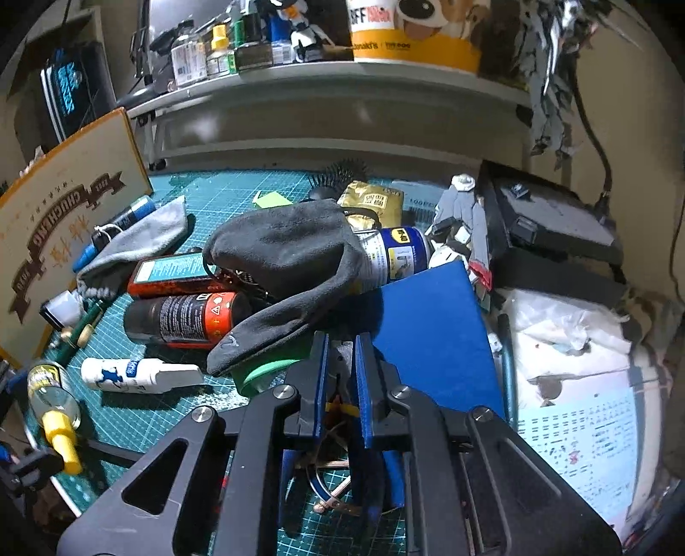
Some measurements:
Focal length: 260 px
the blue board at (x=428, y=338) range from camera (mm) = 111
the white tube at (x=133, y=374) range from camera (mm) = 119
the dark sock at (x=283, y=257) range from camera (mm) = 126
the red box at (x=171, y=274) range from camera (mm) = 156
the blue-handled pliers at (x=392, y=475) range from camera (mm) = 89
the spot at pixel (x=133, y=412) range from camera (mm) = 121
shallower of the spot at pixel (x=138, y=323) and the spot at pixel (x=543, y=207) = spot at pixel (x=138, y=323)
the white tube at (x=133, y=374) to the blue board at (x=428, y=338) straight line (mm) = 173
